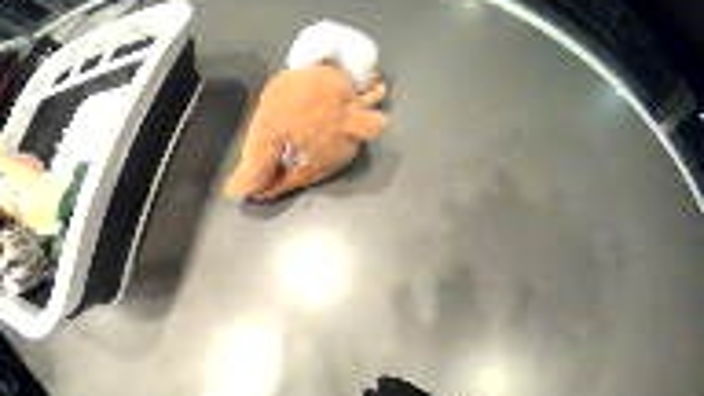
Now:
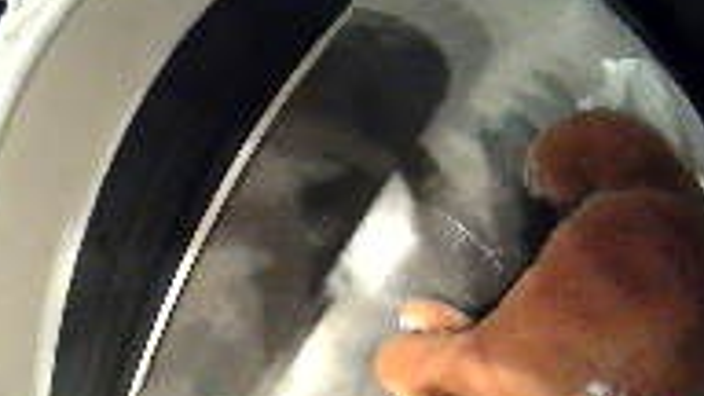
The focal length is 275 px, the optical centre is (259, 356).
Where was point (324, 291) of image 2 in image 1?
[211, 196]
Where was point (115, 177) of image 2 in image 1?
[132, 149]
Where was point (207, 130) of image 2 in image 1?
[153, 141]
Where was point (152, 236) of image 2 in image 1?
[138, 176]
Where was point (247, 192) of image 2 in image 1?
[173, 173]
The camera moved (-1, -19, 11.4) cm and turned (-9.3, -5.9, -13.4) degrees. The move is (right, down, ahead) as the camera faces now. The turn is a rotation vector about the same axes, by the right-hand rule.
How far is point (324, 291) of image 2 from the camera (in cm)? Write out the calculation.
Match in image 1: (211, 196)
Lens distortion: too large to triangulate
Depth by eye ≈ 12.9 cm
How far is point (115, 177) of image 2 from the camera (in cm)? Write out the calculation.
Match in image 1: (132, 149)
Lens distortion: too large to triangulate
Depth by eye ≈ 5.4 cm
